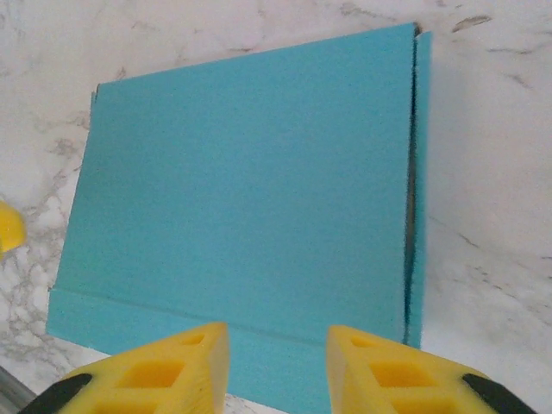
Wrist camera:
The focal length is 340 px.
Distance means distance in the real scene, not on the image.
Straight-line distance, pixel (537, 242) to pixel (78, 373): 164 millimeters.
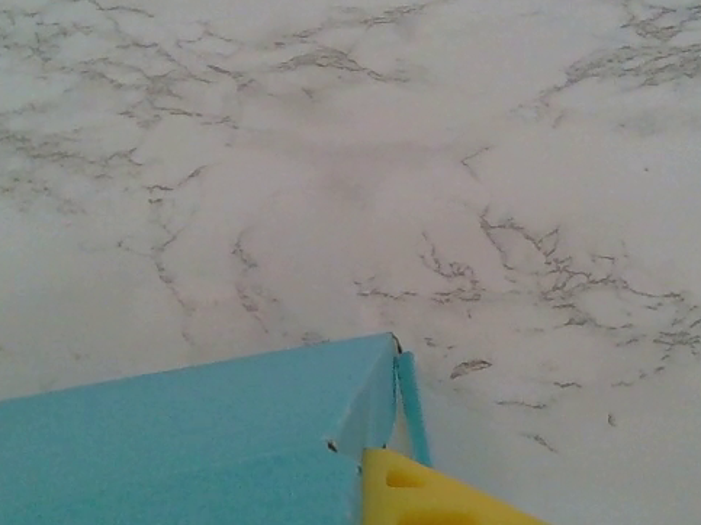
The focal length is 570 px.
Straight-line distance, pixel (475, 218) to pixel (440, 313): 42 millimeters.
